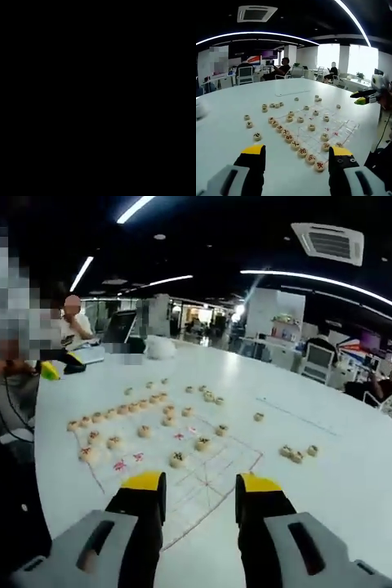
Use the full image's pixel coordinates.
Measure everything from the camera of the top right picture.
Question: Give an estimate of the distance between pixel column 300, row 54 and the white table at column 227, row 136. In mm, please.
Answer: ~6799 millimeters

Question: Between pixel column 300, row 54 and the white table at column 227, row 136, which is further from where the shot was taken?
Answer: Pixel column 300, row 54

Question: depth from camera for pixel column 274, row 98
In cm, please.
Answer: ~55.5 centimeters

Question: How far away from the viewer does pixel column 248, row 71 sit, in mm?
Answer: ~2373 millimeters

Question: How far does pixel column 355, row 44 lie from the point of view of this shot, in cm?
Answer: ~302.8 centimeters

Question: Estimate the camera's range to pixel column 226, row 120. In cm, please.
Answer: ~31.2 centimeters

